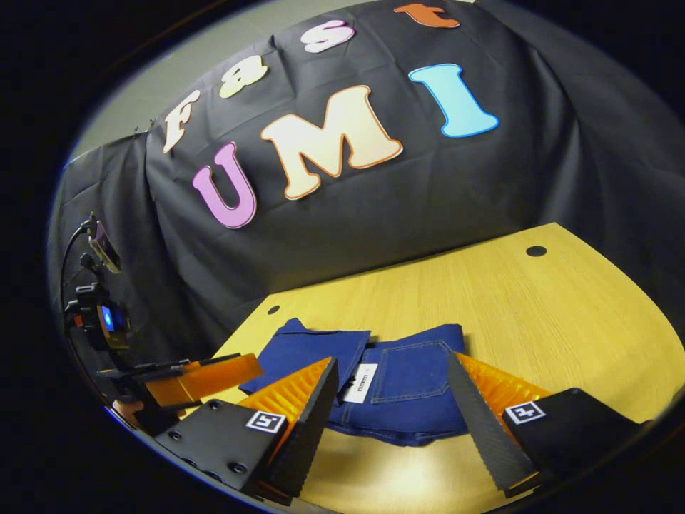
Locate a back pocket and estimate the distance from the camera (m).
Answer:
(419,372), 0.263 m

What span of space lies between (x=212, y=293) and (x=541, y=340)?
1110 millimetres

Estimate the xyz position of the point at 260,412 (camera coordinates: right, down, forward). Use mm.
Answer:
(-40, 74, 73)

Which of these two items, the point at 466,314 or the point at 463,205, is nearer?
the point at 466,314

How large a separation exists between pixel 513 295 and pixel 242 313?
996 millimetres

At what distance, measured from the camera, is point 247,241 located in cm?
75.7

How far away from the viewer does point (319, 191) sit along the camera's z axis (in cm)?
62.1

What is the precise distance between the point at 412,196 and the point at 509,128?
1.211 ft

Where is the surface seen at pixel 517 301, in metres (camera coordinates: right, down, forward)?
(0.314, 0.093, 0.320)

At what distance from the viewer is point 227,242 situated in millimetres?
777

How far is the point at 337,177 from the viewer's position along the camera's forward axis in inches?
23.17

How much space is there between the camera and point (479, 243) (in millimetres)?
583

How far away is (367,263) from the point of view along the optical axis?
708 millimetres

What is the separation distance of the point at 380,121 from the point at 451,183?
26.6 cm

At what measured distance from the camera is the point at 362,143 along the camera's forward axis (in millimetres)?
524

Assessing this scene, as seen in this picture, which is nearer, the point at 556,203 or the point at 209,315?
the point at 556,203

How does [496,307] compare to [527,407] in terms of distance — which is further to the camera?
[496,307]

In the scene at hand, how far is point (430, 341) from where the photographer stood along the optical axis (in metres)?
0.30
